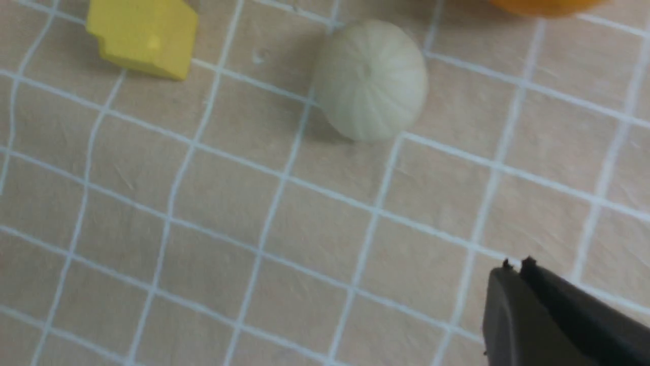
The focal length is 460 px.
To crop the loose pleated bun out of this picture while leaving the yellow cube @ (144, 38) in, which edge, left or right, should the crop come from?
right
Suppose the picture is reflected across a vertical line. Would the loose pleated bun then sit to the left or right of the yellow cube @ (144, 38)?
left
